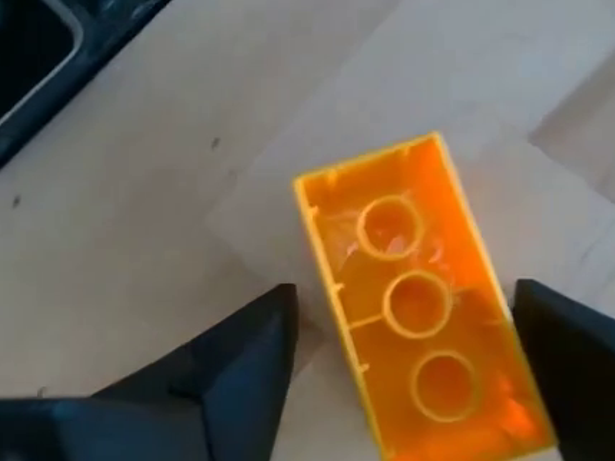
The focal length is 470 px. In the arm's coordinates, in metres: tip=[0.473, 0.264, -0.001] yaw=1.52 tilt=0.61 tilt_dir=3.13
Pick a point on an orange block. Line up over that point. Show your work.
Orange block: pixel (423, 314)
Going straight down, the gripper lands at: (412, 300)
Offset right in the image ≈ 0.000 m
Offset up in the image ≈ -0.005 m
Image right, in the arm's axes = (cos(yaw), sin(yaw)) = (cos(1.52), sin(1.52)) = (0.051, 0.999)
Image up, in the arm's axes = (-sin(yaw), cos(yaw)) = (-0.999, 0.051)
Move = offset right × image right + offset up × image up = 0.000 × (0.051, 0.999) + (-0.005) × (-0.999, 0.051) = (0.005, 0.000) m
Target = tip + move = (0.473, 0.264) + (0.005, 0.000) = (0.478, 0.264) m
Length of the move = √(0.005² + 0.000²) = 0.005 m
Already lined up (within 0.02 m)? 0.005 < 0.02, so yes
